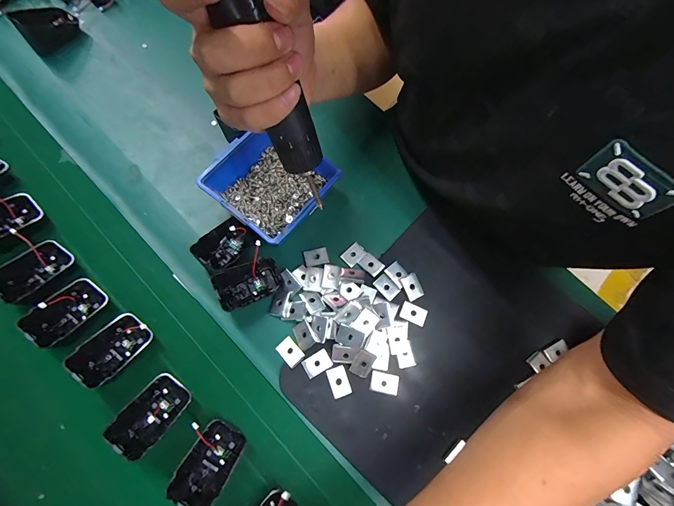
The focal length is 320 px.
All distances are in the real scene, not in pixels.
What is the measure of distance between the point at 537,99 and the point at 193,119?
1.329 ft

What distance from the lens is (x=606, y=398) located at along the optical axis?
220 mm

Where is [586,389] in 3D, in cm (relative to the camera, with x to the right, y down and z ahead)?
(18.2, 10.0, 23.1)

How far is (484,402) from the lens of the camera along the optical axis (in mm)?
343

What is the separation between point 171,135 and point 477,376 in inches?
18.89

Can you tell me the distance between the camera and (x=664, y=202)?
0.17 meters

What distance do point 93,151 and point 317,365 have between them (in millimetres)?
375

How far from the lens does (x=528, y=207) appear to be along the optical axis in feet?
0.84

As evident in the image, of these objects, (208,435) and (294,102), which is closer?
(294,102)

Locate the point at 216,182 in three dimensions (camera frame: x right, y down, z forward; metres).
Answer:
(-0.134, -0.078, 0.352)

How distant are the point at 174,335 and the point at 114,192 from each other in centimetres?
18.6

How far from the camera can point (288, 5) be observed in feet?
0.55

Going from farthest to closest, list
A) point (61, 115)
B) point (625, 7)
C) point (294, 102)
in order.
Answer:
1. point (61, 115)
2. point (294, 102)
3. point (625, 7)

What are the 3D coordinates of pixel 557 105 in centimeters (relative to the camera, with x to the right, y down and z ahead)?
(13.2, -8.8, 19.0)

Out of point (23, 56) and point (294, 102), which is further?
point (23, 56)

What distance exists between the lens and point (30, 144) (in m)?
0.39

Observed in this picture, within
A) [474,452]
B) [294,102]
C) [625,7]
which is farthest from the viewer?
[474,452]

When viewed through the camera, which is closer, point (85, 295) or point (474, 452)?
point (474, 452)

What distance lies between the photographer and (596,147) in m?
0.18

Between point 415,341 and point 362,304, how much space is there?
71 mm

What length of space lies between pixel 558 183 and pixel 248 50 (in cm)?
21.1

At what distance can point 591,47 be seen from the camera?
0.16m

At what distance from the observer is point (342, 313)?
0.34m
